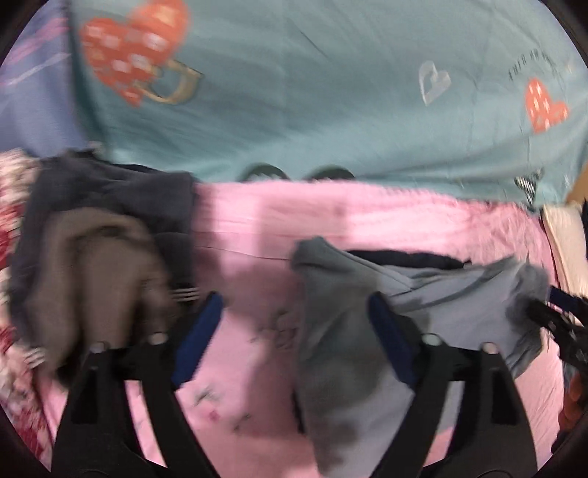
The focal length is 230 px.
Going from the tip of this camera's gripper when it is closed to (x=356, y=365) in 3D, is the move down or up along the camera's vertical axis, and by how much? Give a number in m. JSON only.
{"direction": "down", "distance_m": 0.045}

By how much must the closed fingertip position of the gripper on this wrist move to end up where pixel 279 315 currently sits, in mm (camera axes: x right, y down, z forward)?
(-14, 45, 83)

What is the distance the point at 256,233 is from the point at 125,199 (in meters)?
0.144

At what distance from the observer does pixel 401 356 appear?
6.7 cm

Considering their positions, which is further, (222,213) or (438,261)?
(222,213)

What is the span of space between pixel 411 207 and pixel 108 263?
310mm

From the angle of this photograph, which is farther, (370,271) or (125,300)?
(370,271)

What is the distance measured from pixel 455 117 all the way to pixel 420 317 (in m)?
0.251

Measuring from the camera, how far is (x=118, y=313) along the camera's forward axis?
0.089 m

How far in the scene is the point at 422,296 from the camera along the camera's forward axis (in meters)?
0.143

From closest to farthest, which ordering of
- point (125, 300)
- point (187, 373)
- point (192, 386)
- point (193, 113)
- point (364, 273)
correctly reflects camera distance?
point (187, 373) → point (125, 300) → point (364, 273) → point (192, 386) → point (193, 113)

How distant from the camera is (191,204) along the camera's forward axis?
0.181 metres

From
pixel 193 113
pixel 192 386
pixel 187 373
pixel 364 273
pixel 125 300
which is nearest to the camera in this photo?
pixel 187 373

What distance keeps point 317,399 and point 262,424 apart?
3.75 inches

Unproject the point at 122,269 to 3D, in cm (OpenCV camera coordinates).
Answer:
(-9.0, 1.8, 9.3)

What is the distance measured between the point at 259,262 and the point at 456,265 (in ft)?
0.680

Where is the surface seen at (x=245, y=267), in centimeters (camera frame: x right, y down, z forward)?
(-5.2, 3.5, 23.5)

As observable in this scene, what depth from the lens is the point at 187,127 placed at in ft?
0.777

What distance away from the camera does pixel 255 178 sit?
275 millimetres

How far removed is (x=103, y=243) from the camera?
0.296 ft

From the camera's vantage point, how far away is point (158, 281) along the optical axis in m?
0.106

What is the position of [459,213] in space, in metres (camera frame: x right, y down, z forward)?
(0.256, -0.033, 0.280)

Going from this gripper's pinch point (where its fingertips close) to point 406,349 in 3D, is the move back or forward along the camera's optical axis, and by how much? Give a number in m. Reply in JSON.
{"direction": "back", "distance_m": 0.066}

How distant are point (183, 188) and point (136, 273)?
0.101 metres

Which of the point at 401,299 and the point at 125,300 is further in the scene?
the point at 401,299

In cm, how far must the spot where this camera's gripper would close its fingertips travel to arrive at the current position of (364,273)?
4.7

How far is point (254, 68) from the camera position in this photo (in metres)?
0.178
